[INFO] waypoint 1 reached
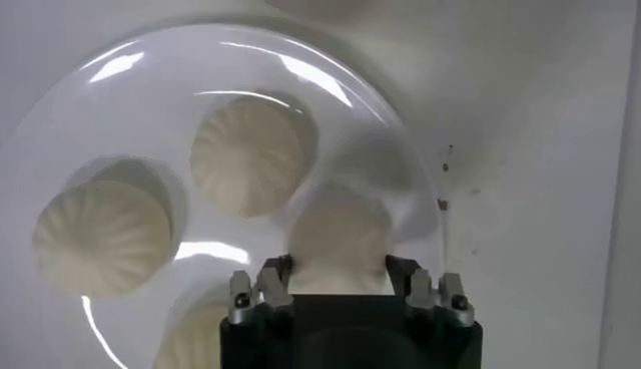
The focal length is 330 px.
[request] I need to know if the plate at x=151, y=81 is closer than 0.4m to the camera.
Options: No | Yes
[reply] Yes
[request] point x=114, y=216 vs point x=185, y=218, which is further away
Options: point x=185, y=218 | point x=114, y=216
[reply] point x=185, y=218
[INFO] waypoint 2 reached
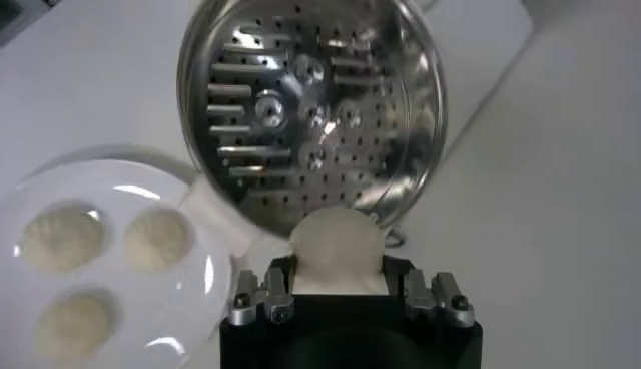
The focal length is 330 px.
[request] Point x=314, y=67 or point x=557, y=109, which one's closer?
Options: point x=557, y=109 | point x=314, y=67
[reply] point x=314, y=67
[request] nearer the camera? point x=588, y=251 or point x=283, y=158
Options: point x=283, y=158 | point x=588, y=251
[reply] point x=283, y=158
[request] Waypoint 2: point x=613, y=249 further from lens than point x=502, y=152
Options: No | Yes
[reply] Yes
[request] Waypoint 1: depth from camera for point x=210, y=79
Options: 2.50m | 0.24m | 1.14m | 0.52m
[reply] 0.24m
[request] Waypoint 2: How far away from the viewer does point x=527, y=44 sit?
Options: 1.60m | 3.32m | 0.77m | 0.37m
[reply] 0.77m
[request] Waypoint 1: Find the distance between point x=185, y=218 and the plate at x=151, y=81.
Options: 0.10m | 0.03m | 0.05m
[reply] 0.10m
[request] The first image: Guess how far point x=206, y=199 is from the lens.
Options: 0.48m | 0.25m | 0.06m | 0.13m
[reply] 0.25m
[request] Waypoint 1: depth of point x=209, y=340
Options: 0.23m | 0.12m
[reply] 0.23m
